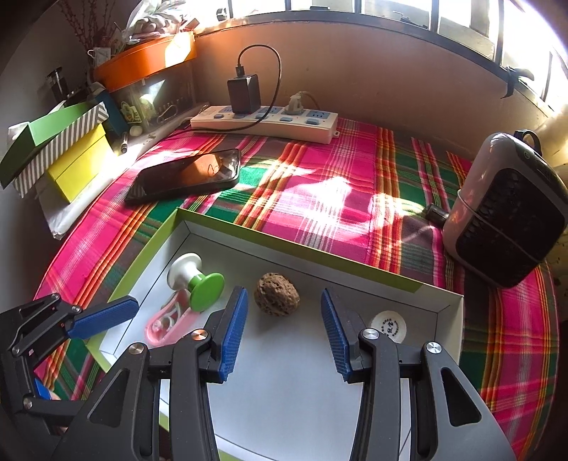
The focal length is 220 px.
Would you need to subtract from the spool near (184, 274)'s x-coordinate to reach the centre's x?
No

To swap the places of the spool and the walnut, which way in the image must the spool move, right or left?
Right

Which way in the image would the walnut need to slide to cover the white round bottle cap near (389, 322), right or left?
Right

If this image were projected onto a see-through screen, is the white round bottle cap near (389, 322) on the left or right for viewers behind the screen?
Left

